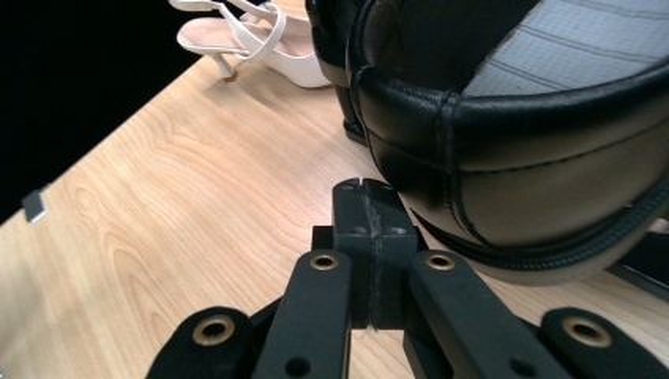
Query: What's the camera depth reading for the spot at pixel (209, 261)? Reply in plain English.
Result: Close to 282 mm.
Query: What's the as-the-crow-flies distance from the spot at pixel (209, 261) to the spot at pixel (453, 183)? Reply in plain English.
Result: Estimated: 252 mm.
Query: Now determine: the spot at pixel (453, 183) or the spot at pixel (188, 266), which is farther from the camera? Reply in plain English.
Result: The spot at pixel (188, 266).
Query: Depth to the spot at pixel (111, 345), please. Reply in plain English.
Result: The spot at pixel (111, 345) sits about 268 mm away.
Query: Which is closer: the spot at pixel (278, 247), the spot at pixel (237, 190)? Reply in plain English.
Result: The spot at pixel (278, 247) is nearer the lens.
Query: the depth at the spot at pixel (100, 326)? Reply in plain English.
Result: Somewhere near 281 mm.
